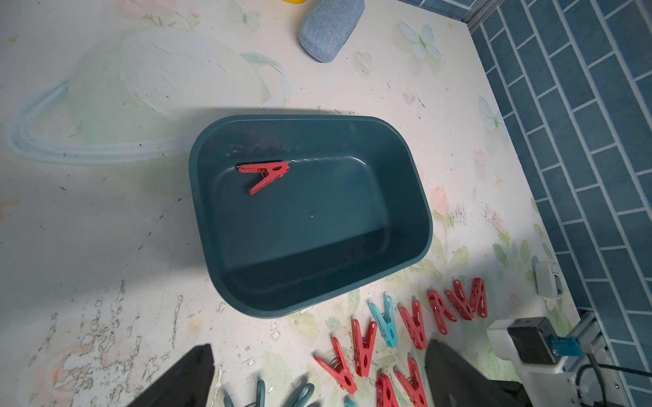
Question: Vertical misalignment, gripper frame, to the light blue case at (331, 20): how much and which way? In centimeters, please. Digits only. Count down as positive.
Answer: -17.4

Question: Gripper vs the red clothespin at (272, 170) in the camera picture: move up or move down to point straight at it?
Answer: up

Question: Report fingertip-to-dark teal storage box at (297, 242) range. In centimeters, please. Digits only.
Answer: 17.1

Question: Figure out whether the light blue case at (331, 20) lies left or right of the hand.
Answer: right

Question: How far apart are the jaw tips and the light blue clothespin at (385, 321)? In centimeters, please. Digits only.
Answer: 22.2

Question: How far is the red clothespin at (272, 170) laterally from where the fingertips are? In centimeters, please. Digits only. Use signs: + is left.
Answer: +5.3

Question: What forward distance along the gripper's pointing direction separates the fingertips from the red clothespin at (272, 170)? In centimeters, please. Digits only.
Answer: 19.2

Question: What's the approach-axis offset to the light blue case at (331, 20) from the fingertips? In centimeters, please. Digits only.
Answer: 34.0

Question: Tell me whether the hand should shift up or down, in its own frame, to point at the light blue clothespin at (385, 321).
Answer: down

